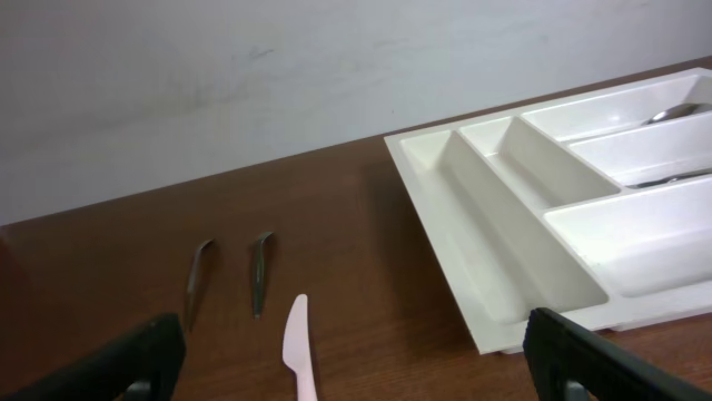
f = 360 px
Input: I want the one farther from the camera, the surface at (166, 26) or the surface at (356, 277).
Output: The surface at (166, 26).
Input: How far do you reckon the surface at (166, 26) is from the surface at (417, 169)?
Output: About 0.393 m.
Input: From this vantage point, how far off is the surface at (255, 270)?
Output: About 0.382 m.
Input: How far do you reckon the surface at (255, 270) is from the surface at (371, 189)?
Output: About 0.179 m.
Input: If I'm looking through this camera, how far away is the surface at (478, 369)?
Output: About 0.251 m.
